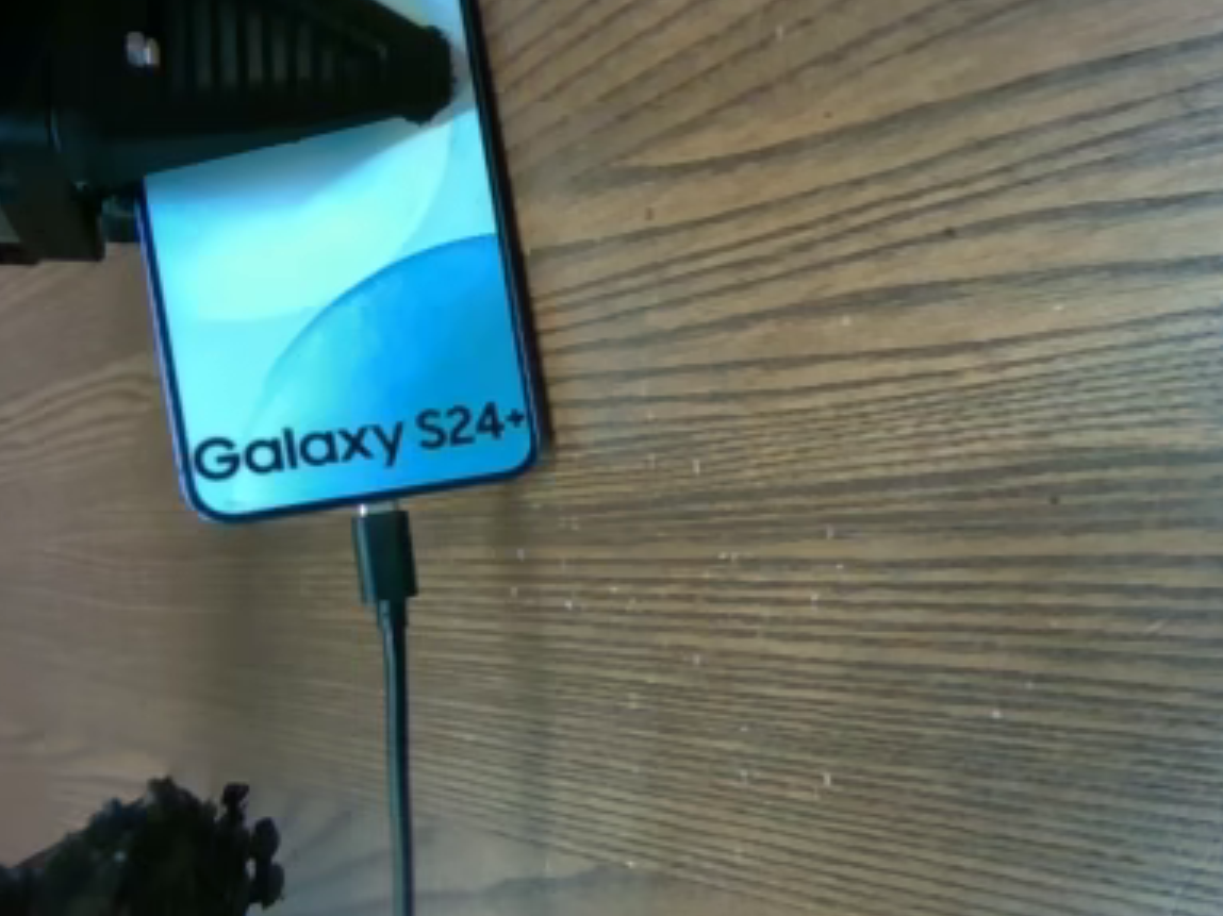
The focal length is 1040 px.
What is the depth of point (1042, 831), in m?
0.184
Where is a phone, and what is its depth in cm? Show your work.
Position in the image: (330, 244)
Opposite edges: (144, 226), (503, 168)
Span in the image = √((503 - 144)² + (226 - 168)²) = 364 px
True span ≈ 7.6 cm
Distance from the camera = focal length × true span / span in the image = 1040 × 7.6 / 364 = 21.7 cm
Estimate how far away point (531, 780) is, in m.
0.272
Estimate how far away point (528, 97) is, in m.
0.241
